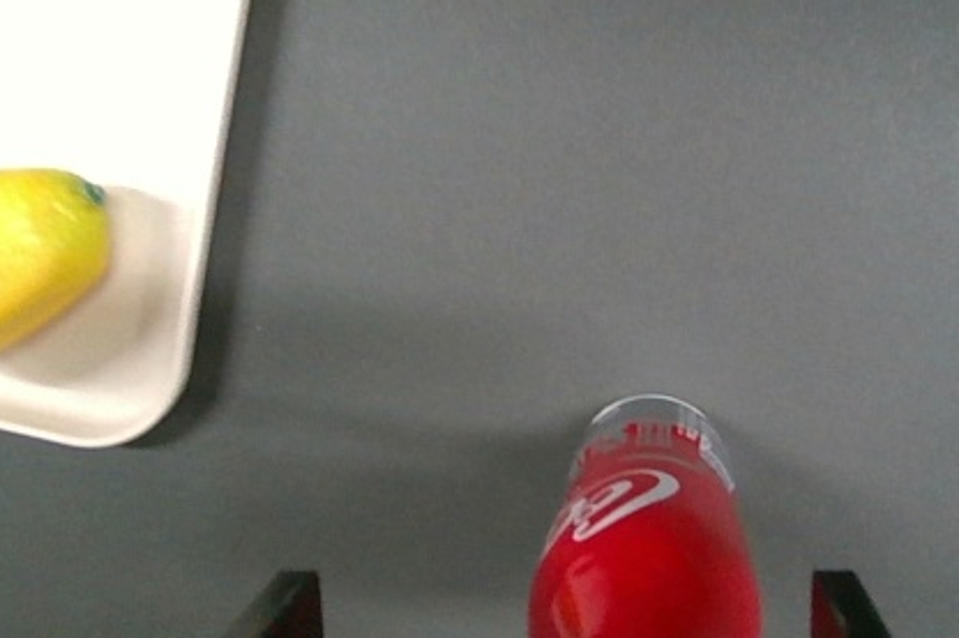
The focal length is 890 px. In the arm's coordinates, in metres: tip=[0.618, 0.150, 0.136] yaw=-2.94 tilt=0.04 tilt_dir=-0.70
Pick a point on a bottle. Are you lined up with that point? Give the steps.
Bottle: pixel (646, 620)
Going straight down, the gripper lands at: (576, 502)
Offset right in the image ~ 0.016 m
Offset up in the image ~ -0.008 m
Image right, in the arm's axes = (cos(yaw), sin(yaw)) = (cos(-2.94), sin(-2.94)) = (-0.980, -0.200)
Image up, in the arm's axes = (-sin(yaw), cos(yaw)) = (0.200, -0.980)
Move = offset right * image right + offset up * image up = 0.016 * (-0.980, -0.200) + (-0.008) * (0.200, -0.980) = (-0.017, 0.005) m
Target = tip + move = (0.618, 0.150) + (-0.017, 0.005) = (0.601, 0.155) m
Distance to move = sqrt((-0.017)**2 + 0.005**2) = 0.018 m
Lined up (within 0.02 m)? 0.018 < 0.02, so yes
